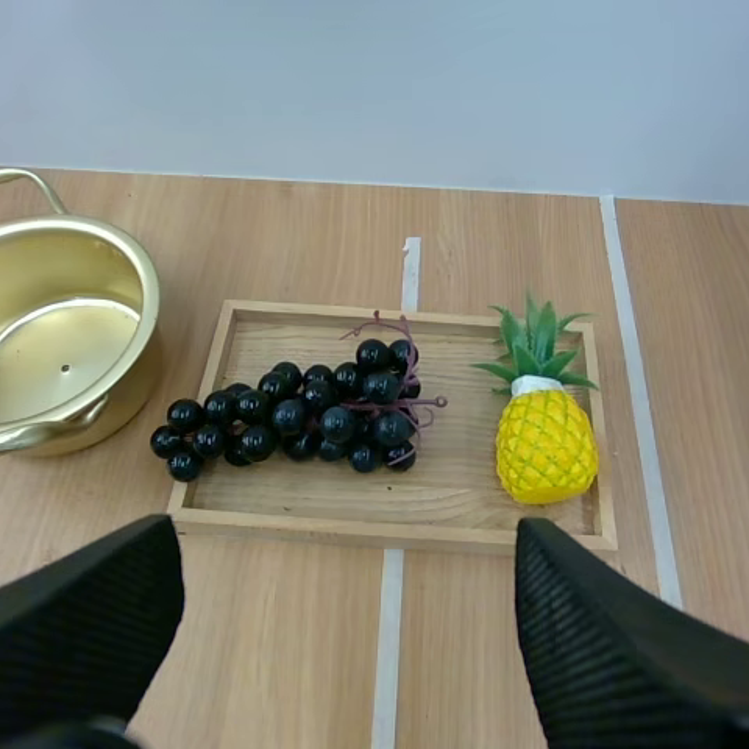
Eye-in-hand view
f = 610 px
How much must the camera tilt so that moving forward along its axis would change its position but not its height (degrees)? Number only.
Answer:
60
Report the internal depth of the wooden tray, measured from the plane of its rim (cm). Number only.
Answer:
1.6
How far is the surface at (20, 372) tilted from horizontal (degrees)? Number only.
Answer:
4
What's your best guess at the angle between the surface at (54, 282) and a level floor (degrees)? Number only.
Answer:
77
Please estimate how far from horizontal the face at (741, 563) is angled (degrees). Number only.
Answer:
0
